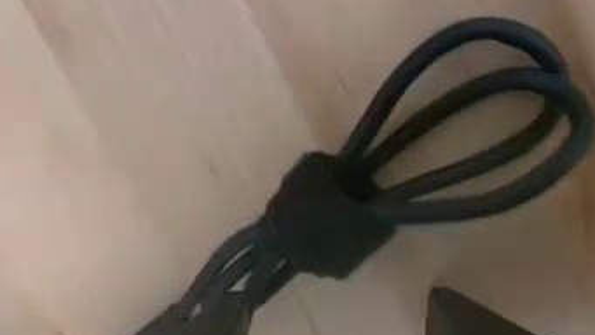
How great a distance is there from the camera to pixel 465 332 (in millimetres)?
86

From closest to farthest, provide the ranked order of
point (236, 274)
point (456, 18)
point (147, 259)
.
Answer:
point (456, 18)
point (236, 274)
point (147, 259)

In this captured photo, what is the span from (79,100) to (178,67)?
3.0 centimetres

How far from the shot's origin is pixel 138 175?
133mm

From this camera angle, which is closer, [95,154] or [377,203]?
[377,203]

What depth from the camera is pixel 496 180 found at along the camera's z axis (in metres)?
0.101

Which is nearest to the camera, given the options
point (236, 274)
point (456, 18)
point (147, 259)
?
point (456, 18)

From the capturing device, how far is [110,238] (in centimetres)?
14.4

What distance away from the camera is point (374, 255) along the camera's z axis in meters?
0.116

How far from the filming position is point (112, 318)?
0.153 m

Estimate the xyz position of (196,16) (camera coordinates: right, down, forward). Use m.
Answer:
(-0.020, -0.030, 0.115)

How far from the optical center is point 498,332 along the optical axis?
8.4 centimetres

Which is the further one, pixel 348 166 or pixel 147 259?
pixel 147 259

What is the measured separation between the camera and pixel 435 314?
0.328 feet

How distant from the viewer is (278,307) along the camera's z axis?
13.0cm

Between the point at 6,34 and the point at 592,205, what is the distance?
0.131 meters

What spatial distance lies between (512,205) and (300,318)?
0.056 metres

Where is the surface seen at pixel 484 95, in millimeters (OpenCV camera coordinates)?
(31, -12, 96)

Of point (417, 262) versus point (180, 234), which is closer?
point (417, 262)

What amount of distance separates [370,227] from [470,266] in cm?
2.2

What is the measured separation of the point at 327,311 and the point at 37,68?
0.088 metres

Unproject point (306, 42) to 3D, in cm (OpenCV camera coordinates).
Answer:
(0.2, -2.3, 10.8)
